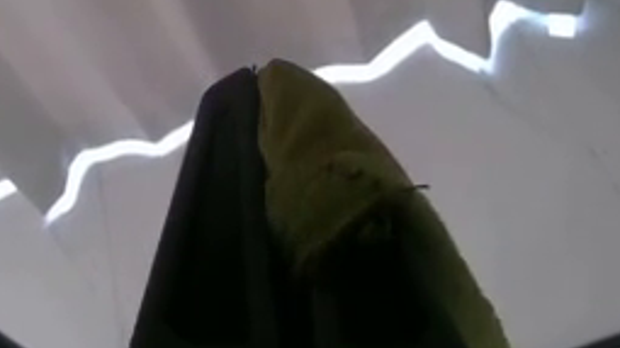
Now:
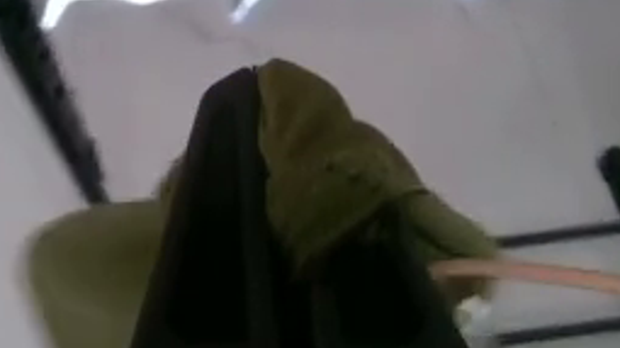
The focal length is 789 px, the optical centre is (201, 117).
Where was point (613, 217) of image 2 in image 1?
out of view
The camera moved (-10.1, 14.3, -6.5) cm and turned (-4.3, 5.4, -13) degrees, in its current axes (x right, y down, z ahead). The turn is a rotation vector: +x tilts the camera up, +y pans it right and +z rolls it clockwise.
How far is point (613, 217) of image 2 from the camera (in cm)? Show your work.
In image 1: out of view, so can't triangulate
Estimated depth ~ 118.2 cm
